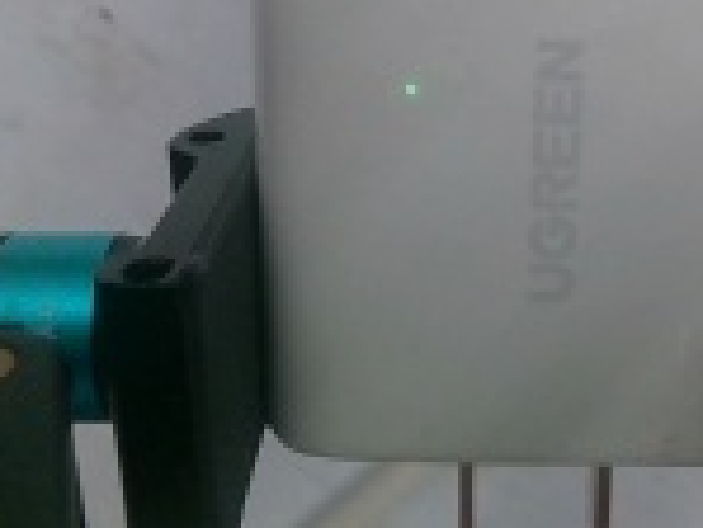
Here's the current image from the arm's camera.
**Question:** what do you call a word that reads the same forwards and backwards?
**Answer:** it's called a palindrome, like level or kayak.

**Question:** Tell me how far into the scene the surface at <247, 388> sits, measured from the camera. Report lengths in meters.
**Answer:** 0.092 meters

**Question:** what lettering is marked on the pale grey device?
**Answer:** the word ugreen

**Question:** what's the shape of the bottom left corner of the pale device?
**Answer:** smoothly rounded

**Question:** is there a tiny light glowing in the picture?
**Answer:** yes, there is

